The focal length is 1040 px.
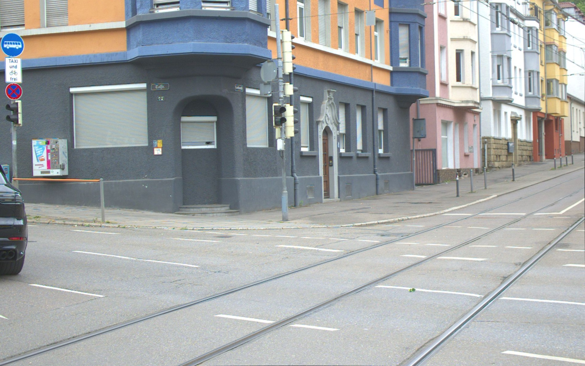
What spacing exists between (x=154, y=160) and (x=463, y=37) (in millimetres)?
28834

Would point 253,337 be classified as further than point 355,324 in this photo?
No

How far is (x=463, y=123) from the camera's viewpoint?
179 feet

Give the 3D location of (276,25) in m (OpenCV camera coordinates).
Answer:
(-0.40, -4.23, 28.91)

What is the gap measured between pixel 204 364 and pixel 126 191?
69.0 feet

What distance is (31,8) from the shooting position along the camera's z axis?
30237 millimetres

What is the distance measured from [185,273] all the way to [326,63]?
852 inches

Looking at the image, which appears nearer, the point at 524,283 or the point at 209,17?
the point at 524,283

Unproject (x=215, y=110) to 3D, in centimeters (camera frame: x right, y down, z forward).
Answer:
(-208, -191, 2904)

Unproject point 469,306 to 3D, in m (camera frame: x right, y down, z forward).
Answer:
(1.92, 1.35, 11.16)

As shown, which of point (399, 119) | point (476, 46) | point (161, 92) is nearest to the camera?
point (161, 92)

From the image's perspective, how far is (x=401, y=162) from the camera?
142 ft

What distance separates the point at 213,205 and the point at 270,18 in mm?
5262

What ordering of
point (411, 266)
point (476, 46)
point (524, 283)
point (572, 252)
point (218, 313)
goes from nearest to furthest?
point (218, 313), point (524, 283), point (411, 266), point (572, 252), point (476, 46)

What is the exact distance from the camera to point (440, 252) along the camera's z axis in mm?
17539

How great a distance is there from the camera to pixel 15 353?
8.64 m

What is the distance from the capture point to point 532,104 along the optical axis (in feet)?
242

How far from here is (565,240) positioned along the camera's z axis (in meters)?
19.5

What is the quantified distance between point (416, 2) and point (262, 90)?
1567 cm

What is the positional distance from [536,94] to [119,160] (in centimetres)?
5092

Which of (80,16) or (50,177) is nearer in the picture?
(50,177)

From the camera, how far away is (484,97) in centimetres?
5498

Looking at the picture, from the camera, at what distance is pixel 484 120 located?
58.7 meters
